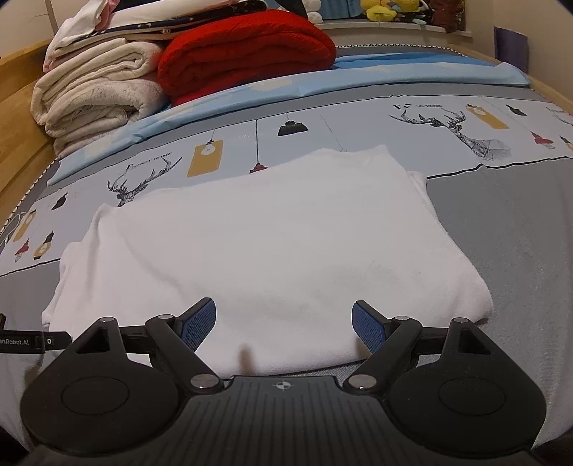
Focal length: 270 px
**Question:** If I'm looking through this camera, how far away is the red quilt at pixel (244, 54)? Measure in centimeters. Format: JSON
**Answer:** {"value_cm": 65.0}

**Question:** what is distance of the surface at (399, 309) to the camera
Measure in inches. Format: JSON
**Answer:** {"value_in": 7.8}

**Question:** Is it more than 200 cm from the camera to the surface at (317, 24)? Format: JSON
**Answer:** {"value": false}

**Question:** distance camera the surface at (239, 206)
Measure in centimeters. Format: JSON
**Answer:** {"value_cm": 31.0}

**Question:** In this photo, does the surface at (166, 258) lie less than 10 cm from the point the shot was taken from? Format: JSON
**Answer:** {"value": false}

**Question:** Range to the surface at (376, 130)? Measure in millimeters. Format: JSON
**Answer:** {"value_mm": 419}

